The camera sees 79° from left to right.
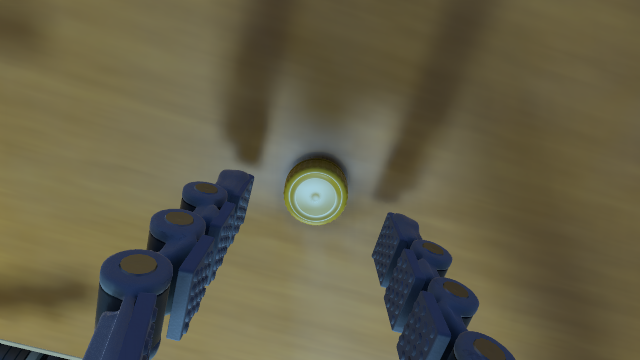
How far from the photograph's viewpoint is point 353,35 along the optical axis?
0.171m

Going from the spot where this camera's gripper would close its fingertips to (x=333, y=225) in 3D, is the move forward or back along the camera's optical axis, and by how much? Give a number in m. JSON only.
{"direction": "forward", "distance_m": 0.055}

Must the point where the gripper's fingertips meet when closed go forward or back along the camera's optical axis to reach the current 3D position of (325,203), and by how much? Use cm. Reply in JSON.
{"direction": "forward", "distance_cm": 3.7}

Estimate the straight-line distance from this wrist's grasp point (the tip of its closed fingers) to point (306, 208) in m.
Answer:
0.039

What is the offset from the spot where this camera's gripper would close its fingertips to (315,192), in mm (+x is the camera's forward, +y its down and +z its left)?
(35, -16, 0)

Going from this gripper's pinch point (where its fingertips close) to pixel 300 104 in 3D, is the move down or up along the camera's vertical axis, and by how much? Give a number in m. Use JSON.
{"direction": "up", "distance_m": 0.057}

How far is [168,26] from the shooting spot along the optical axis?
17.1 centimetres

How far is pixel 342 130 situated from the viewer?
185mm

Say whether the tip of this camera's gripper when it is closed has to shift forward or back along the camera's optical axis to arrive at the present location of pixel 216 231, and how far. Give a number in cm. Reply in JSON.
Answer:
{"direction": "back", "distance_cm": 3.3}

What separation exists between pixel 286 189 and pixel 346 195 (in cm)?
2.8

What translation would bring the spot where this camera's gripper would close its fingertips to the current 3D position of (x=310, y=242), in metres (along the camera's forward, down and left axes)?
(0.058, 0.012, 0.003)

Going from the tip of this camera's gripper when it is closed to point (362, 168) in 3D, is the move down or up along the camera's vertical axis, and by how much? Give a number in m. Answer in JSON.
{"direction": "up", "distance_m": 0.027}

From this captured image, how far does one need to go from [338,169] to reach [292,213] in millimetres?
31

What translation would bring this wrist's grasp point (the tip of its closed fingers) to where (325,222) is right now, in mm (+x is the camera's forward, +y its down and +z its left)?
(40, -1, -5)

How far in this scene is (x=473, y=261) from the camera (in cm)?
20.9

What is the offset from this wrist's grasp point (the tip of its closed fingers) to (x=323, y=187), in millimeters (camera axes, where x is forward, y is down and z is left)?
(34, -18, -4)

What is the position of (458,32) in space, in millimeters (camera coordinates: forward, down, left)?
(170, -65, -61)

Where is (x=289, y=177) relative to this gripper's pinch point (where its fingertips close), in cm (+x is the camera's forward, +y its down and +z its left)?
(3.6, -2.3, 1.2)

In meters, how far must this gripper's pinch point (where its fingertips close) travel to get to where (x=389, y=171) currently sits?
0.063

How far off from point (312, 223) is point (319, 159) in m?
0.031
